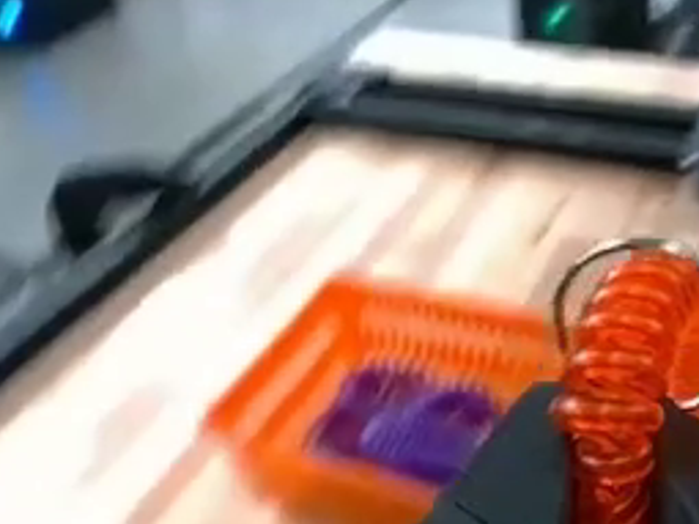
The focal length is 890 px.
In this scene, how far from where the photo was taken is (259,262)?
591 millimetres

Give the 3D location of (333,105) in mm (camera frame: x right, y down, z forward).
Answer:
(-10, -124, 728)

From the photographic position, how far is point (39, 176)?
274.5 centimetres

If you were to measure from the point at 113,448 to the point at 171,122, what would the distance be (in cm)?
254.9

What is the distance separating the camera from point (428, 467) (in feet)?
1.13

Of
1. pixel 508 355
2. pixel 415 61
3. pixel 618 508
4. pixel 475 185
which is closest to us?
pixel 618 508

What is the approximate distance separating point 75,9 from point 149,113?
0.94 meters

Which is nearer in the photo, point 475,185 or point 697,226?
point 697,226

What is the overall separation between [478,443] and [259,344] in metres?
0.18

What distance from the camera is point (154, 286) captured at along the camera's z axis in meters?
0.59

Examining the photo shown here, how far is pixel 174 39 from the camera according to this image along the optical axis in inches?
139.38

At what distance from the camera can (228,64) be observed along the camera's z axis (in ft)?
10.69

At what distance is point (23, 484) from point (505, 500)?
0.43 m

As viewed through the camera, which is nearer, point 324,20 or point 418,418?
point 418,418

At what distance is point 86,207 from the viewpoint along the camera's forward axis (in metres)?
0.63

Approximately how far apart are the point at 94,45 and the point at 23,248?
143.7 cm

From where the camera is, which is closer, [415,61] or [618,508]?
[618,508]

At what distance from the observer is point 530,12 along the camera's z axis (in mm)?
2082

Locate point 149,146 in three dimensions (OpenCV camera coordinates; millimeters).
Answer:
(-575, -341, 2819)

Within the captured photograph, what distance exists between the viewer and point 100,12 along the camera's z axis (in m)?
3.79

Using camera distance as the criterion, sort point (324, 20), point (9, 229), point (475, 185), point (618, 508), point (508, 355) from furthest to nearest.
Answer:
point (324, 20) > point (9, 229) > point (475, 185) > point (508, 355) > point (618, 508)

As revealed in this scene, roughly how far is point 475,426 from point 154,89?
2953 mm

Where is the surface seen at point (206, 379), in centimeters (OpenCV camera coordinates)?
(-7.4, 6.4, 50.3)
